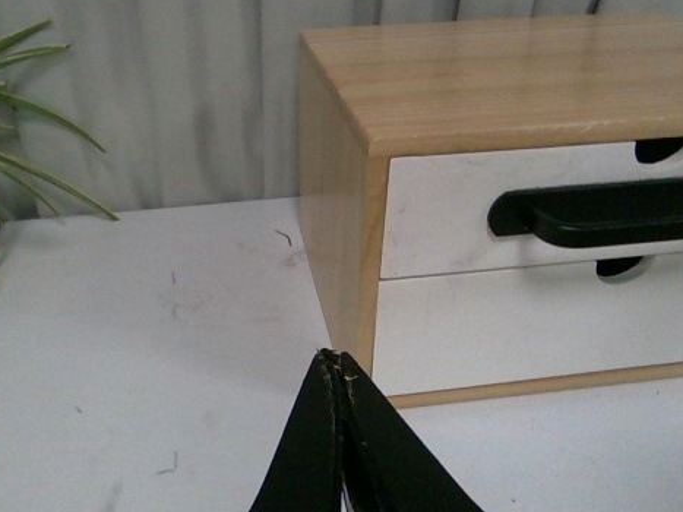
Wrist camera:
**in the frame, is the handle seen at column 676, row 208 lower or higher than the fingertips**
higher

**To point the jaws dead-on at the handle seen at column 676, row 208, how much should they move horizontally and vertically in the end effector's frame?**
21.4 centimeters to the right; 7.8 centimeters down

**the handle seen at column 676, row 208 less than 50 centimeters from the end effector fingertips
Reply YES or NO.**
YES

